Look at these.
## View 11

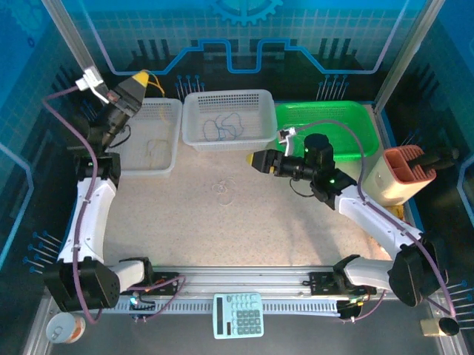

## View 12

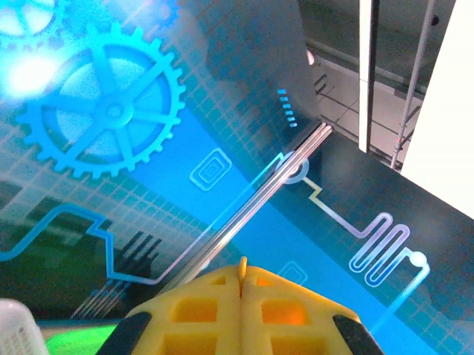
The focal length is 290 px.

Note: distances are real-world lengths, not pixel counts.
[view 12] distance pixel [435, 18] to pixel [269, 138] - 8.4 ft
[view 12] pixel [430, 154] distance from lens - 8.2 ft
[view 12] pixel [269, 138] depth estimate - 2.9 ft
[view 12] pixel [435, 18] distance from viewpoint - 8.0 ft
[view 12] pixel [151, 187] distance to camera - 2.2 ft
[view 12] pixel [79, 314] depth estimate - 2.5 ft
